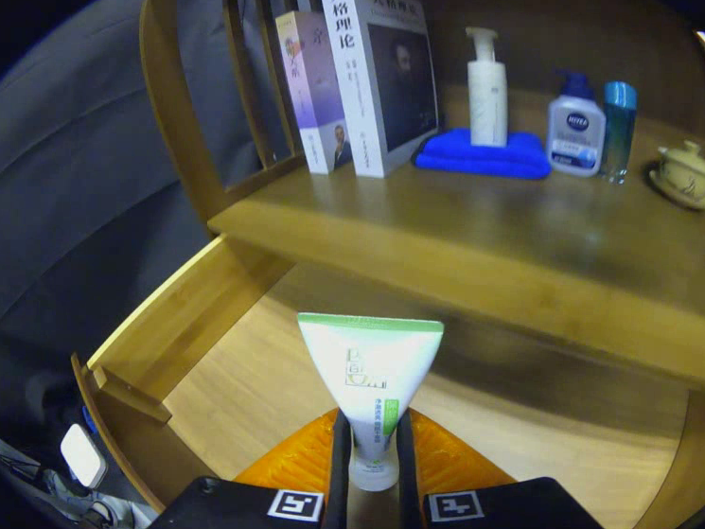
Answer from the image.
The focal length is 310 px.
> The white bottle at (x=575, y=131) is how far from the camera? Report lengths in inches. No need to be exact.
Roughly 9 inches
> The open drawer at (x=185, y=315) is how far from the camera? Report lengths in inches. No need to be exact.
Roughly 11 inches
> The blue cloth at (x=478, y=156) is how far from the camera? Report lengths in inches. No need to be exact.
Roughly 11 inches
> The spot at pixel (x=163, y=175) is how far from the camera? Report lengths in inches. No need to be exact.
Roughly 27 inches
> The pump bottle at (x=486, y=88) is how far from the camera? Report lengths in inches. No need to be exact.
Roughly 10 inches
> The white squeeze tube at (x=370, y=381) is how far from the camera? Report lengths in inches. No need to be exact.
Roughly 4 inches
> Can you tell me whether the spot at pixel (x=211, y=365) or the bench at (x=525, y=249) is closer to the camera?
The bench at (x=525, y=249)
